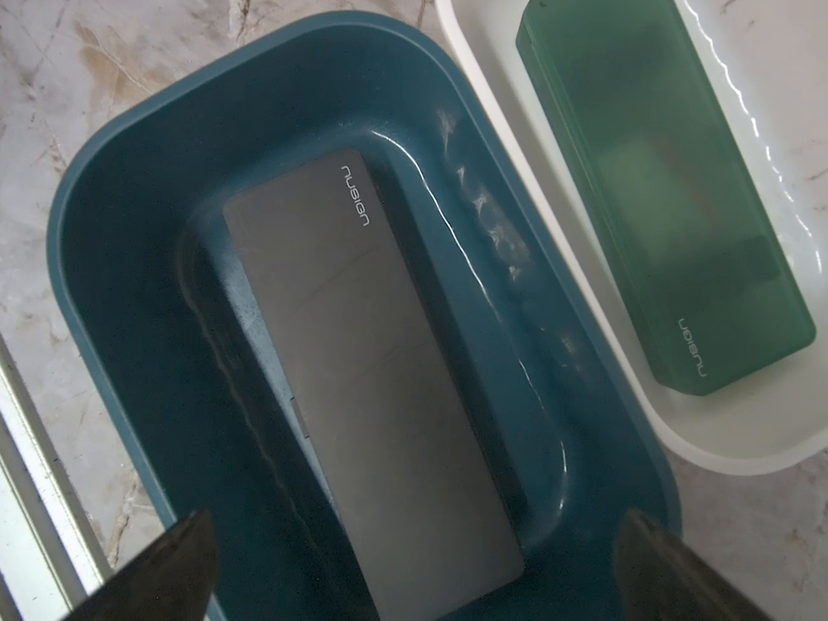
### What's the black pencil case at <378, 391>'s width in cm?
The width across the black pencil case at <378, 391> works out to 7.1 centimeters.

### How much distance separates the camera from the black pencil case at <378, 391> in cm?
Measured from the camera, the black pencil case at <378, 391> is 19.2 centimeters away.

